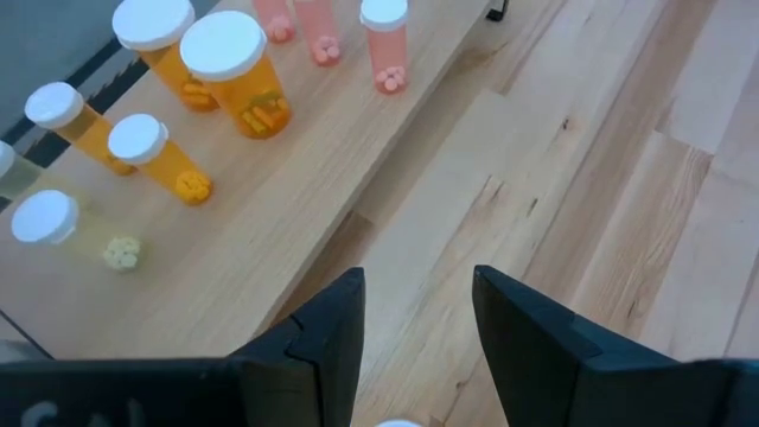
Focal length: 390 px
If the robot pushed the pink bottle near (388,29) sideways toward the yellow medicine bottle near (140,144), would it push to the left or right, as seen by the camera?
Left.
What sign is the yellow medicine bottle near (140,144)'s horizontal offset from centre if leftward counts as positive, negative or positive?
Positive.
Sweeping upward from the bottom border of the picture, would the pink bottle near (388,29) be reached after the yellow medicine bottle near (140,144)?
Yes.
